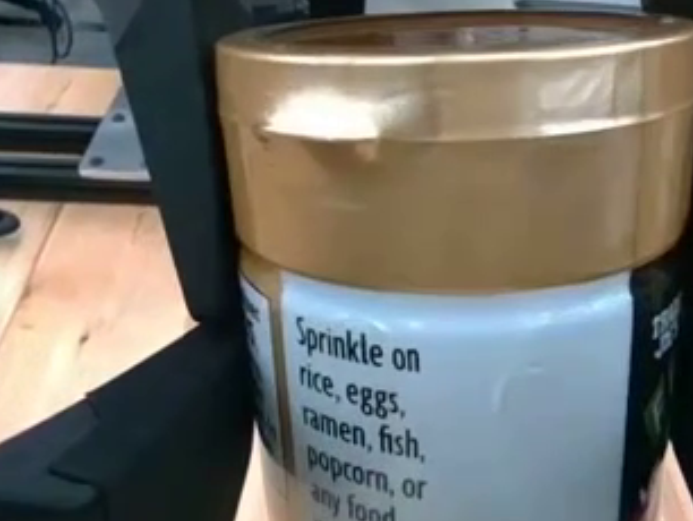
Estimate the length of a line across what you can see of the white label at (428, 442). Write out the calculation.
Physical size: about 3.8 cm
Edges: (293, 442), (623, 442)
Size in pixels = 623 - 293 = 330 px
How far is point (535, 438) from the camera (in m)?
0.08
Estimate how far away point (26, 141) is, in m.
0.49
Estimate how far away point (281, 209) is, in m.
0.08
